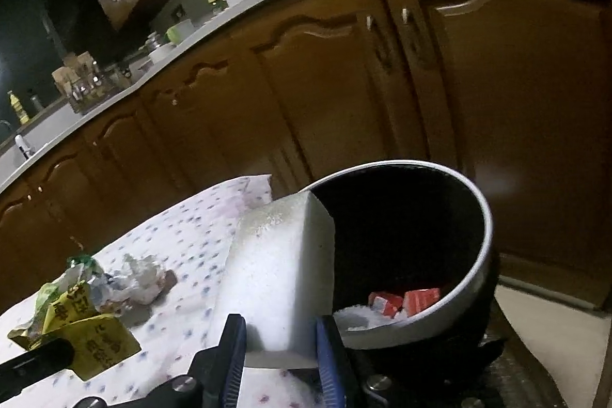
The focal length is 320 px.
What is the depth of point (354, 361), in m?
0.092
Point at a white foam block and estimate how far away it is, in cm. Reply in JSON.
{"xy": [281, 279], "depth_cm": 13.0}
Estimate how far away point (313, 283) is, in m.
0.131
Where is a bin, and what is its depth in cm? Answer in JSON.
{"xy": [477, 269], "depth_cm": 15.9}
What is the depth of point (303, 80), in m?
0.661
